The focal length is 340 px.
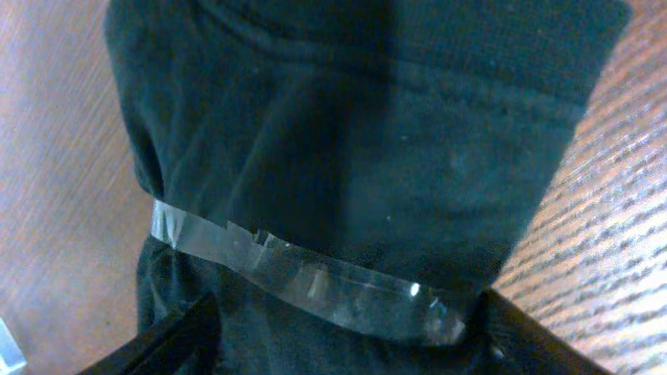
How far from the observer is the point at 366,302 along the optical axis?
0.275ft

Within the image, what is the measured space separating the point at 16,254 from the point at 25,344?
0.055 metres

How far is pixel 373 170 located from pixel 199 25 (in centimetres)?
7.3

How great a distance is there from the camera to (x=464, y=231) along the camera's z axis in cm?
8.4

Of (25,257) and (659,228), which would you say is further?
(25,257)

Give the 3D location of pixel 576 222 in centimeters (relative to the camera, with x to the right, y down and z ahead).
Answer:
(6.4, 0.9, 8.7)

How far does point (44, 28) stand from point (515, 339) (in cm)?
23.4

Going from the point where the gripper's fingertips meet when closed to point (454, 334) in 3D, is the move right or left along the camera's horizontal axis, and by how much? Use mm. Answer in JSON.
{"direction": "right", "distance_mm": 30}

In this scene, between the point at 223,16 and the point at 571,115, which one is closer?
the point at 571,115

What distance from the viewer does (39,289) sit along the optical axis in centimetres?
19.1

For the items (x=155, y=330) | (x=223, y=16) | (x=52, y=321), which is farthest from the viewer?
(x=52, y=321)

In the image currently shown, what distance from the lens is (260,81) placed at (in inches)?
3.80

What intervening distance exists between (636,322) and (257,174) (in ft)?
0.344

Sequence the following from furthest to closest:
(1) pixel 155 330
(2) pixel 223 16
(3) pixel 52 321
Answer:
(3) pixel 52 321 > (2) pixel 223 16 > (1) pixel 155 330

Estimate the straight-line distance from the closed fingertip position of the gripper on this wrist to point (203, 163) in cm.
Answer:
5.8

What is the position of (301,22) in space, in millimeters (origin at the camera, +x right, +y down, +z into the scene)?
(-8, -45, 92)

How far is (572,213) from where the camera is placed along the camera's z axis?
87 mm

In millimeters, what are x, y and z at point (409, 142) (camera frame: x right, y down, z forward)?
(19, -11, 82)

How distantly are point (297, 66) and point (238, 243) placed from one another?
5.2cm

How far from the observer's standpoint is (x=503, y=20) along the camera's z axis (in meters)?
0.076

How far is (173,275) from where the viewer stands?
0.102 meters

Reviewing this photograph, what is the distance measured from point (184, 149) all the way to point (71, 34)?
112mm

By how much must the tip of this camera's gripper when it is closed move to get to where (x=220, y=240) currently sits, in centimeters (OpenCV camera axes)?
(-3.2, -1.9, 0.5)

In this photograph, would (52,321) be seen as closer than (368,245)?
No

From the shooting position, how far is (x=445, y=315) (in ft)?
0.263

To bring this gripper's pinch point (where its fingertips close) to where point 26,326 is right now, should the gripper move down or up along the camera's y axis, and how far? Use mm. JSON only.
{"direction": "down", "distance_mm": 49}

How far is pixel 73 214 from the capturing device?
0.565 ft
